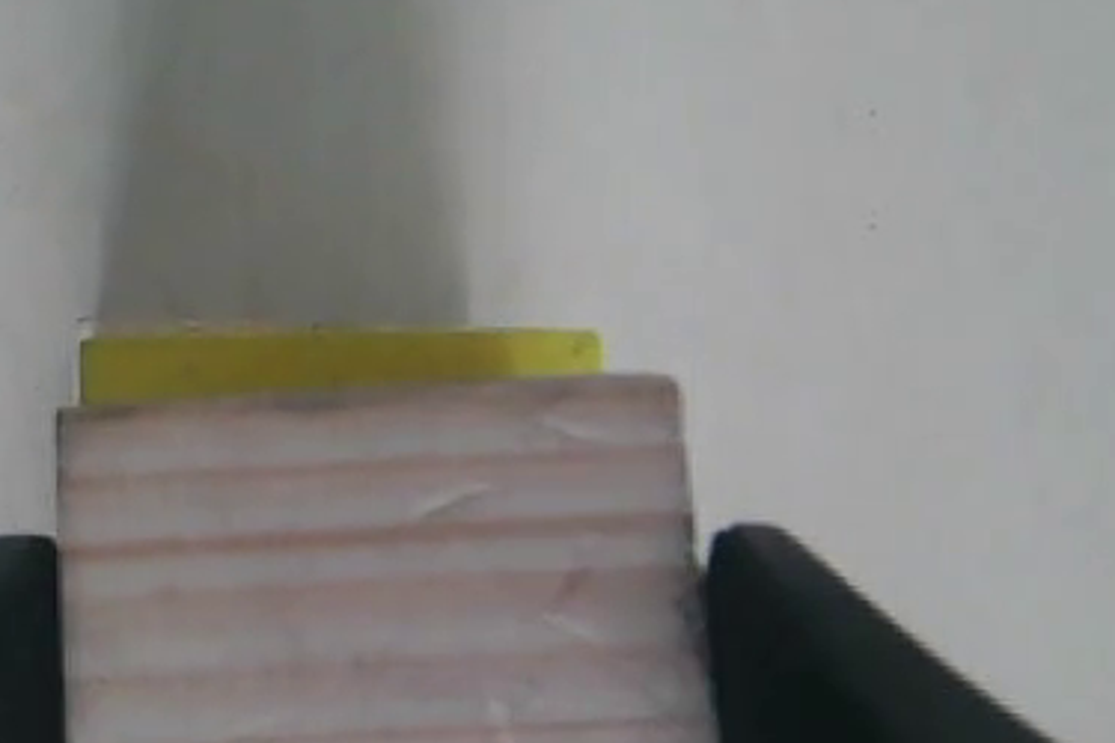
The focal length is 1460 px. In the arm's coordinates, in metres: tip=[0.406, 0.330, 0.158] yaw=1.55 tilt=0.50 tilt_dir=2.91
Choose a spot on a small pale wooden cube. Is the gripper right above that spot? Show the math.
Small pale wooden cube: pixel (393, 729)
Going straight down, the gripper lands at: (385, 643)
Error right in the image ≈ -0.002 m
Error up in the image ≈ -0.004 m
Image right, in the arm's axes = (cos(yaw), sin(yaw)) = (cos(1.55), sin(1.55)) = (0.021, 1.000)
Image up, in the arm's axes = (-sin(yaw), cos(yaw)) = (-1.000, 0.021)
Move = error right × image right + error up × image up = -0.002 × (0.021, 1.000) + (-0.004) × (-1.000, 0.021) = (0.004, -0.002) m
New position = tip + move = (0.406, 0.330) + (0.004, -0.002) = (0.410, 0.328) m
Distance to move = √(0.004² + (-0.002)²) = 0.004 m
Lined up (within 0.02 m)? 0.004 < 0.02, so yes
